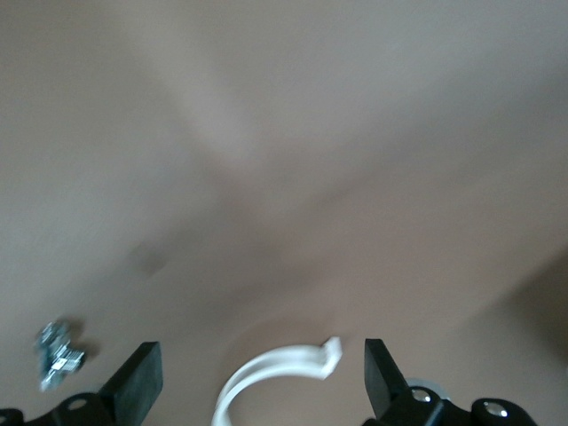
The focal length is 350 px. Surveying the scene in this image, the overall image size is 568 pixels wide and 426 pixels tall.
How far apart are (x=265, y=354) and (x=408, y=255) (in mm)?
170

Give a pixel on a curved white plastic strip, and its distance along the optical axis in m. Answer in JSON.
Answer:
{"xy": [275, 372], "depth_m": 0.322}

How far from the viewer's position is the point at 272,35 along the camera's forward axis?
0.861 feet

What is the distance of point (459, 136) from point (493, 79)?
5.1 cm

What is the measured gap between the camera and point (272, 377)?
352mm

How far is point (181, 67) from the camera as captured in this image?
0.267 metres

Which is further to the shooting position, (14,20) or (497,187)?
(497,187)

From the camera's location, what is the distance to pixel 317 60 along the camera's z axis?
0.882 feet

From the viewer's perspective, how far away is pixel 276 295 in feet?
1.066

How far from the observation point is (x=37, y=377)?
1.121ft

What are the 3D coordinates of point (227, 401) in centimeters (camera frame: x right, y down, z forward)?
(-5.8, 18.2, 33.6)

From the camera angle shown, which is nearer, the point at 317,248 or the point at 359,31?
the point at 359,31

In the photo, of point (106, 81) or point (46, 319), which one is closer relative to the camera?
point (106, 81)

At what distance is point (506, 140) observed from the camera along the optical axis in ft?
0.957

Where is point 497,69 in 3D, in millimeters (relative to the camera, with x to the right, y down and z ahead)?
(170, -119, 275)

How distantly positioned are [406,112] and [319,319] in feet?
0.669

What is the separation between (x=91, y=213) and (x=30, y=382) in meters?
0.197

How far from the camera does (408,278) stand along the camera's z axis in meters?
0.325
